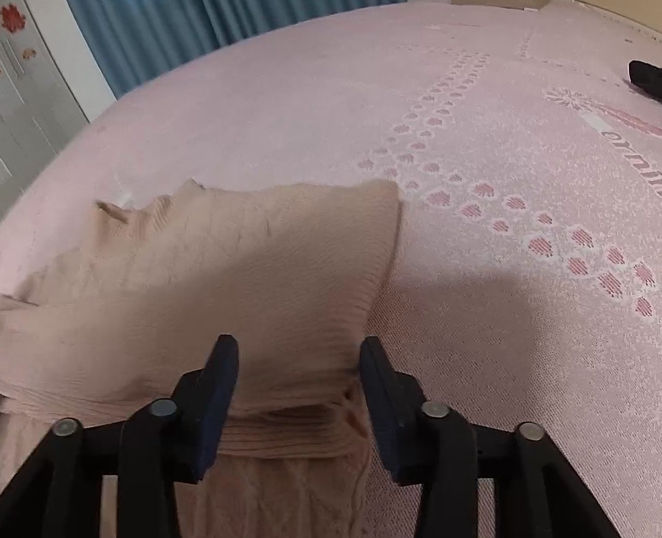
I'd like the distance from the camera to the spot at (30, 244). 39 centimeters
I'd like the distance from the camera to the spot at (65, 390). 16 centimeters
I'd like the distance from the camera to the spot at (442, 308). 17 centimeters
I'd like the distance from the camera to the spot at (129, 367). 16 centimeters
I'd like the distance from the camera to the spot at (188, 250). 24 centimeters
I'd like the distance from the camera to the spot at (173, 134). 47 centimeters
